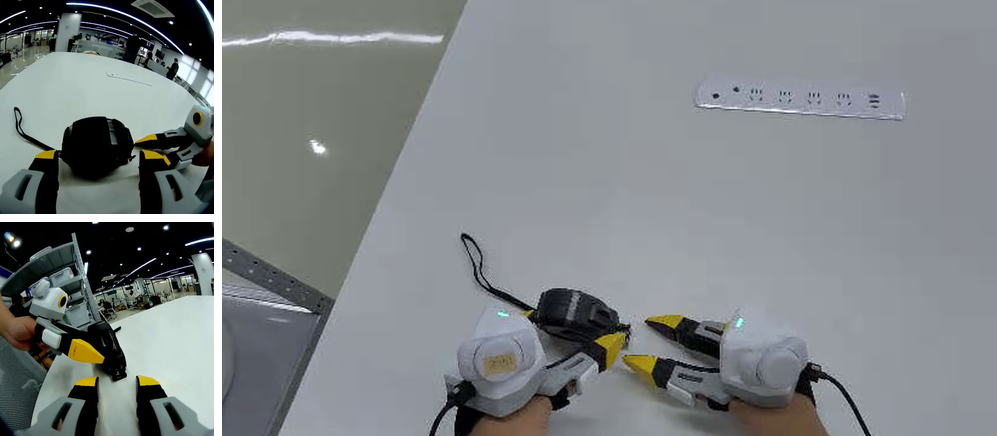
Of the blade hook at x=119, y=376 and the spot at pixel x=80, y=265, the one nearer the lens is the blade hook at x=119, y=376.
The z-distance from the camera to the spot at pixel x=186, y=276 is 3732 millimetres.
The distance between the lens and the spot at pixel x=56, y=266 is 1166 millimetres.
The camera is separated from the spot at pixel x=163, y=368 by 116 millimetres.
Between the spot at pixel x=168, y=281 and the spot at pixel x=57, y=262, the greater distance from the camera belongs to the spot at pixel x=168, y=281.
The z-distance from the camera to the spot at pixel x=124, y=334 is 311 millimetres.
